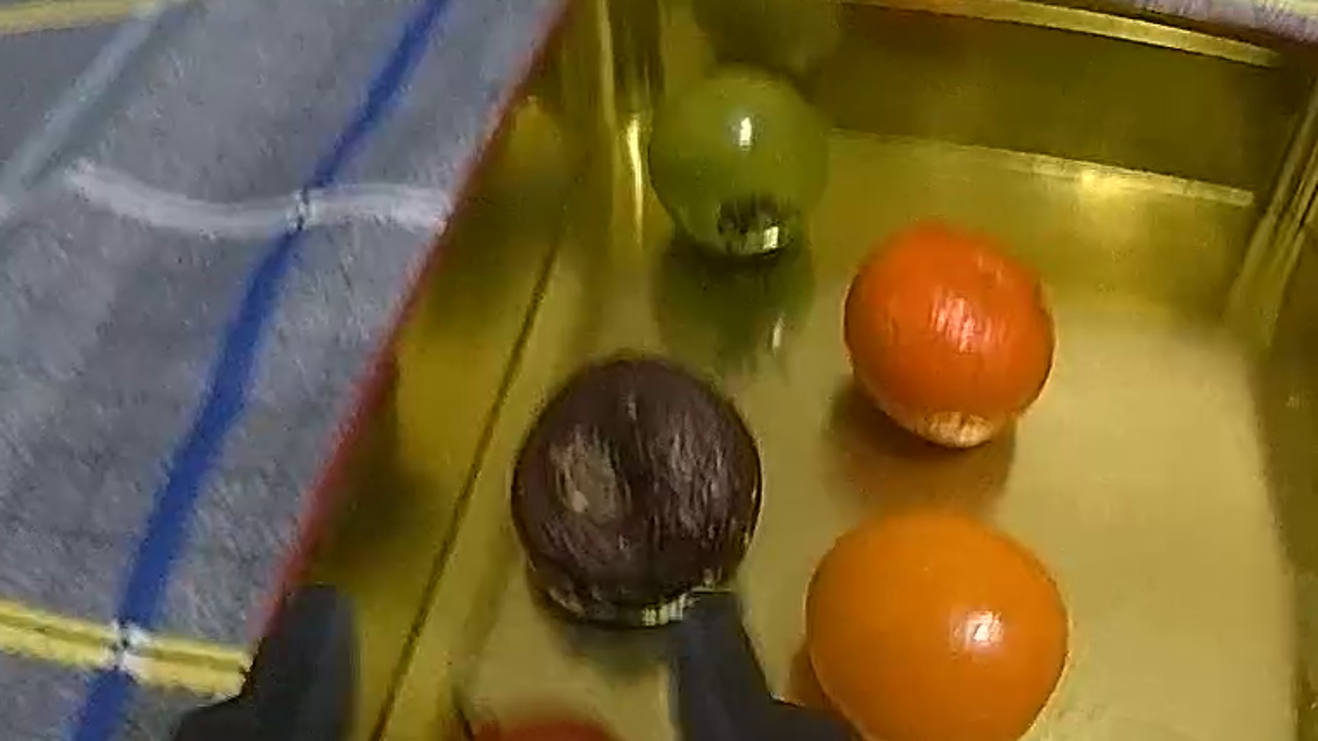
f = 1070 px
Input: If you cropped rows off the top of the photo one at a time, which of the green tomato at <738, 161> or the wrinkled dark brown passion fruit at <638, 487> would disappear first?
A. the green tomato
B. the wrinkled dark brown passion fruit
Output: A
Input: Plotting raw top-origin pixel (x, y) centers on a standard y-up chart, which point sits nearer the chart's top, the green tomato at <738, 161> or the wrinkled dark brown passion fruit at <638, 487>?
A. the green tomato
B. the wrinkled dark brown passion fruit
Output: B
